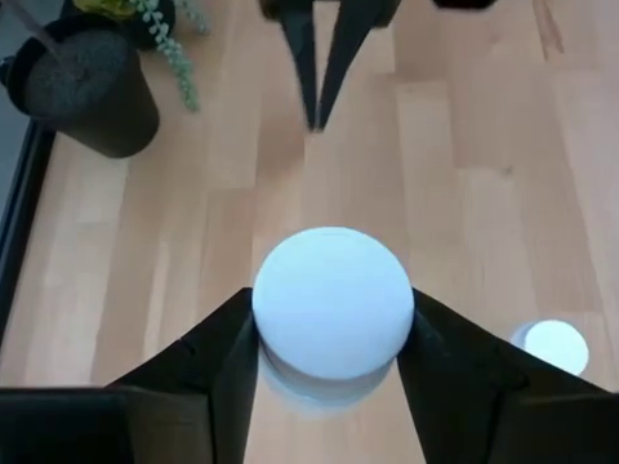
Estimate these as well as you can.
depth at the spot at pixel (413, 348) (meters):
0.098
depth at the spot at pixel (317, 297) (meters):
0.088
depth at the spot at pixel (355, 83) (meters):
0.425
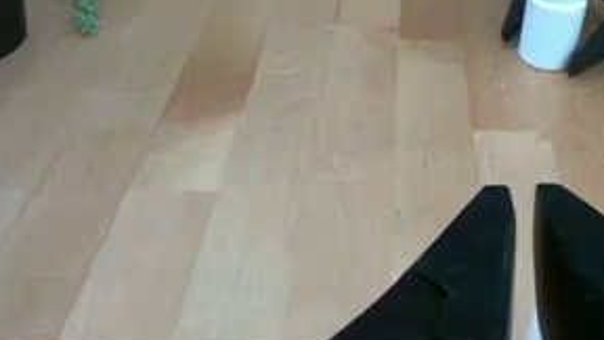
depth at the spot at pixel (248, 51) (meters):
0.469
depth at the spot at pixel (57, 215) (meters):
0.370
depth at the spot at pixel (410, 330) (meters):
0.062
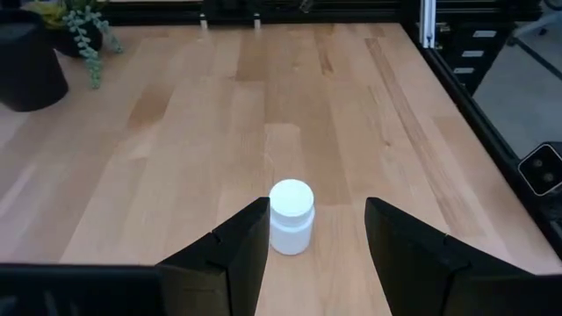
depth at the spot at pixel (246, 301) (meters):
0.077
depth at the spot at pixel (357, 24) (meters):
0.576
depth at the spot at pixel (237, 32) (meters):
0.547
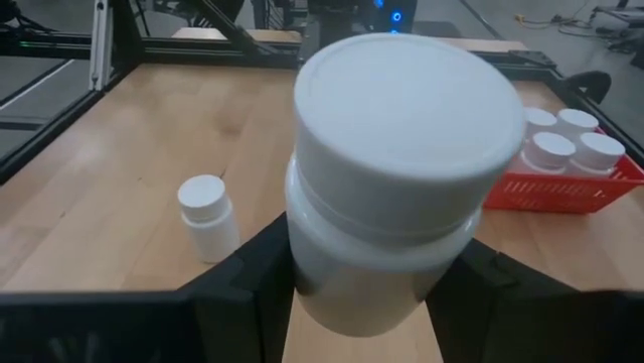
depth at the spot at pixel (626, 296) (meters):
0.038
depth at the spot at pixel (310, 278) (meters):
0.079
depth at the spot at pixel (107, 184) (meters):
0.355
